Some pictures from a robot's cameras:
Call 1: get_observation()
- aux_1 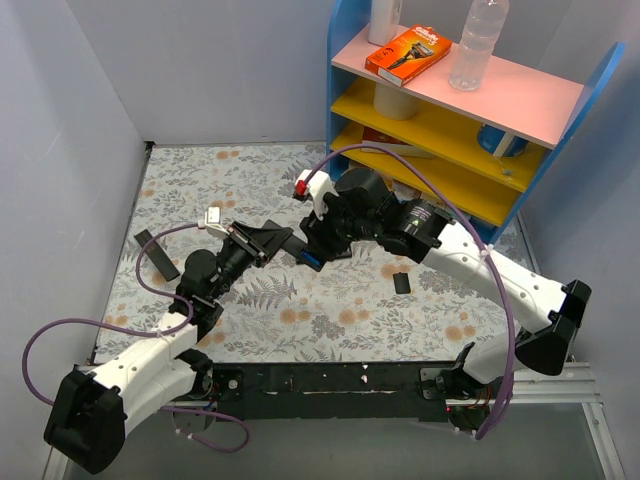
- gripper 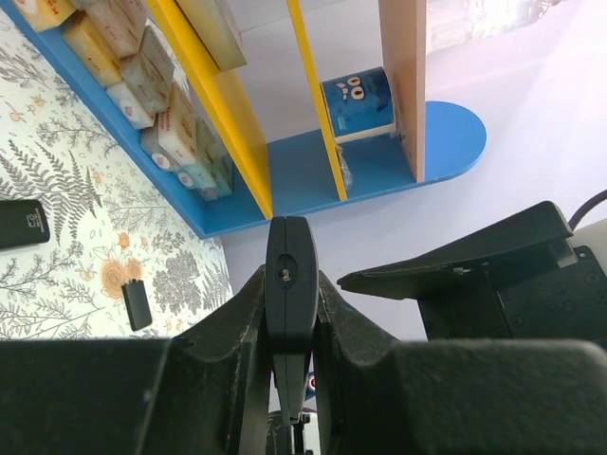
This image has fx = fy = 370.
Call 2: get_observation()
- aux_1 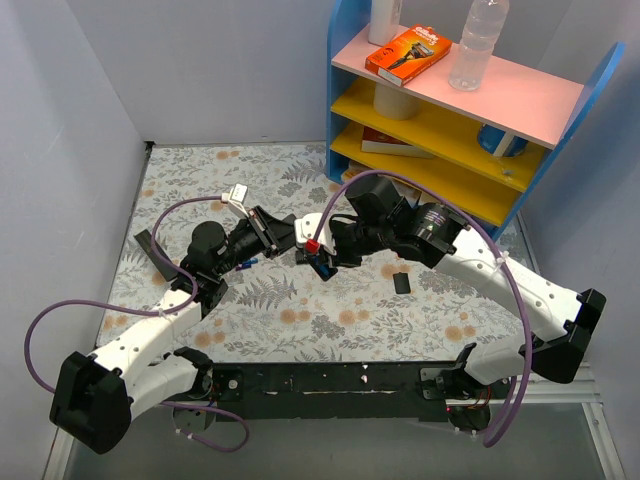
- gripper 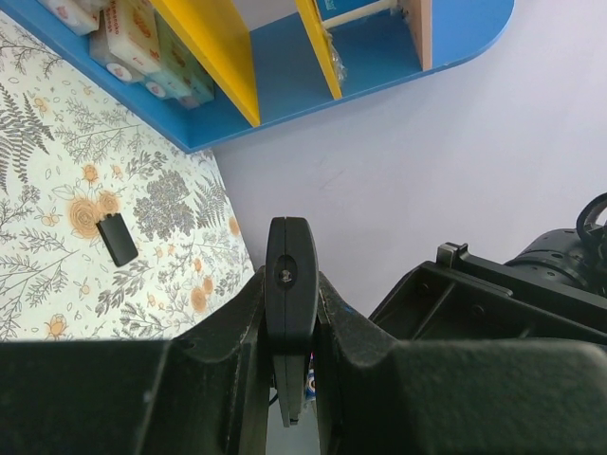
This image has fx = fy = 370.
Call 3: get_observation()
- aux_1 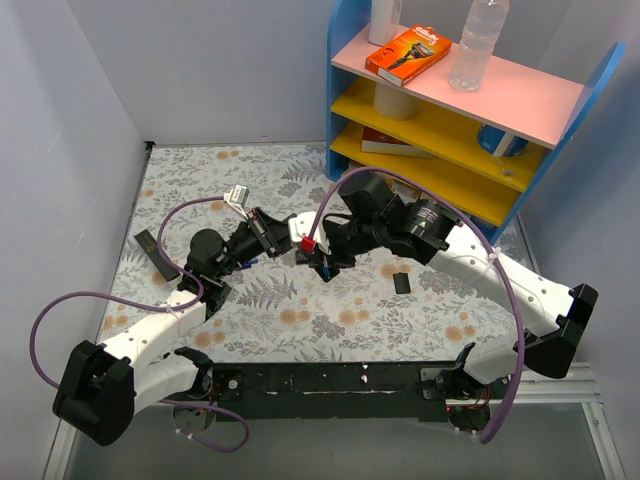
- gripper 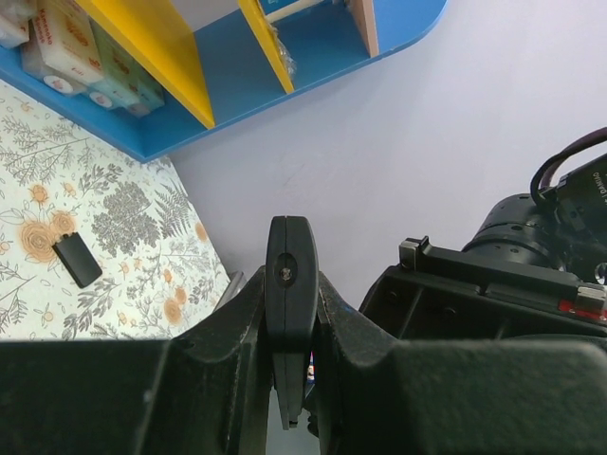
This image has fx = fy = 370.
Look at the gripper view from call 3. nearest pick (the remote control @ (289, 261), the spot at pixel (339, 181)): The remote control @ (289, 261)
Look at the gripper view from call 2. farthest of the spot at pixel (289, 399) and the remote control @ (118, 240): The remote control @ (118, 240)
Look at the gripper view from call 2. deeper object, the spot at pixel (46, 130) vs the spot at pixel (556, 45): The spot at pixel (556, 45)
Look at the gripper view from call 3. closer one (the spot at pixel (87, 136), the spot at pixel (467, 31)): The spot at pixel (87, 136)
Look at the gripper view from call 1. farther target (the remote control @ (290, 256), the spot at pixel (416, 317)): The spot at pixel (416, 317)
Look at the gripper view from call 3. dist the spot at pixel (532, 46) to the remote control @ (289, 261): 30.1 in
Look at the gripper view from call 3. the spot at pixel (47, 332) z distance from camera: 13.7 in
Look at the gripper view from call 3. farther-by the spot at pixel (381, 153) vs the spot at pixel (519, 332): 22.5 in
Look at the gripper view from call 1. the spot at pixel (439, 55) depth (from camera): 30.2 in
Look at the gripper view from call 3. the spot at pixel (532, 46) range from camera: 25.3 in
